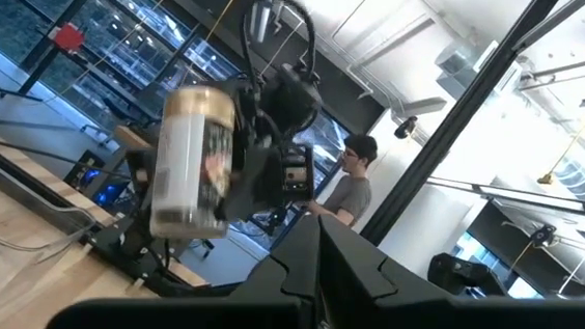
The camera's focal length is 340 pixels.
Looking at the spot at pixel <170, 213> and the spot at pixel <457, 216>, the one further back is the spot at pixel <457, 216>.
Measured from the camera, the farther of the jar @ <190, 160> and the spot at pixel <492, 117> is the spot at pixel <492, 117>.
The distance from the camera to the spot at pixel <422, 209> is 4.1 m.
